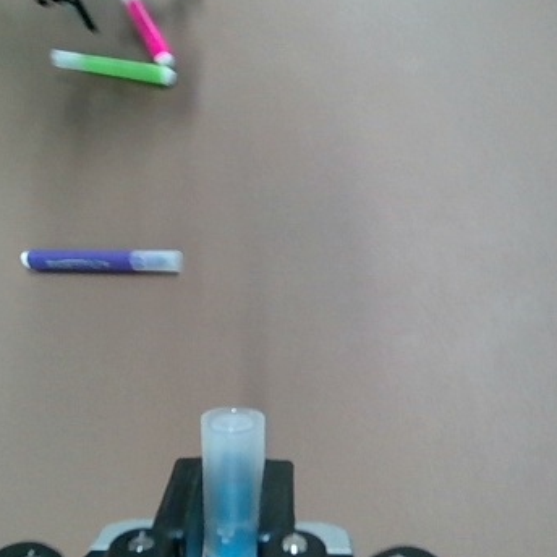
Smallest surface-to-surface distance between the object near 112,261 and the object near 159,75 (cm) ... 16.7
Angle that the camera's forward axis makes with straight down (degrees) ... 29
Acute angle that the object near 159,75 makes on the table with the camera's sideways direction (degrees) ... 23
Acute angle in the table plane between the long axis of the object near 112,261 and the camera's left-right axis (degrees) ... 7
